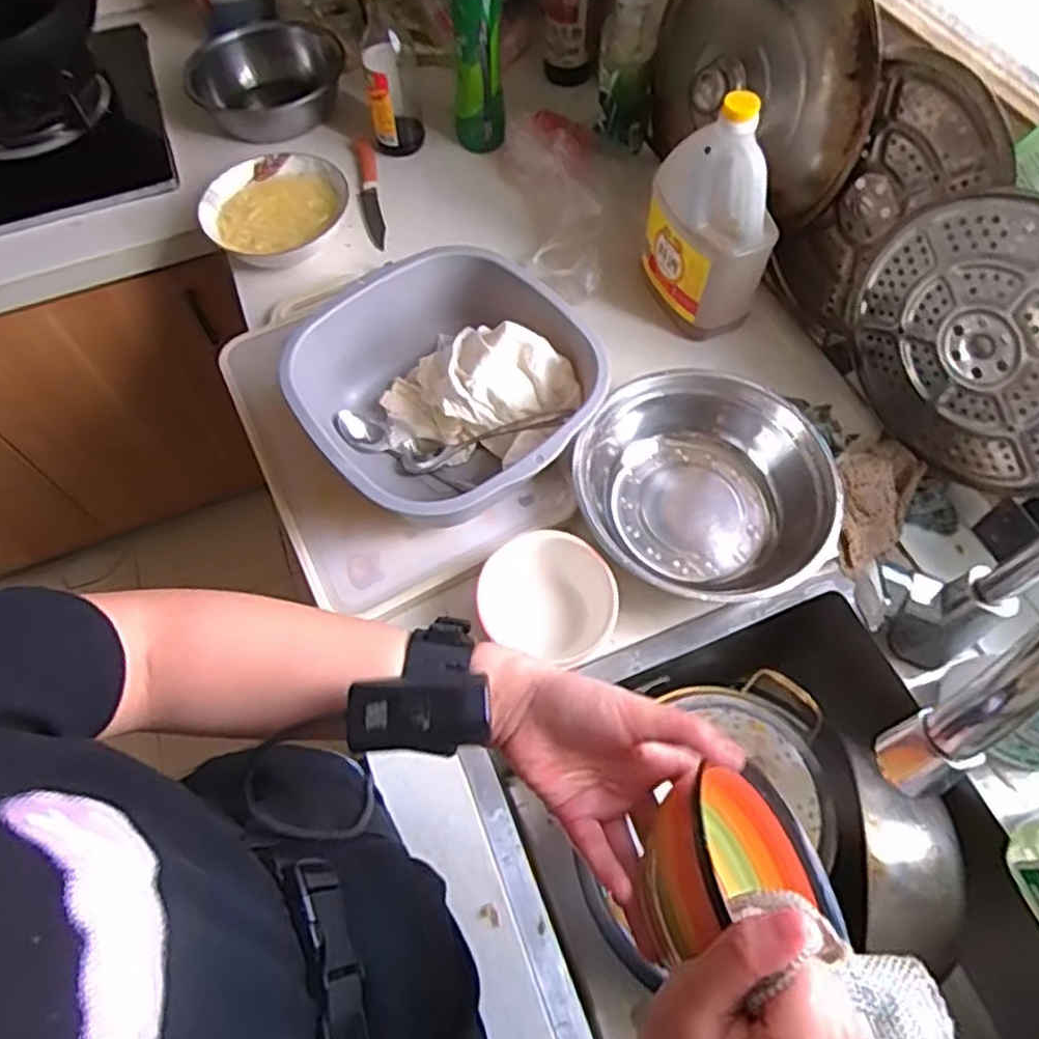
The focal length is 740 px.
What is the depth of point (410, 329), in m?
0.636
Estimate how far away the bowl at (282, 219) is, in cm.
87.1
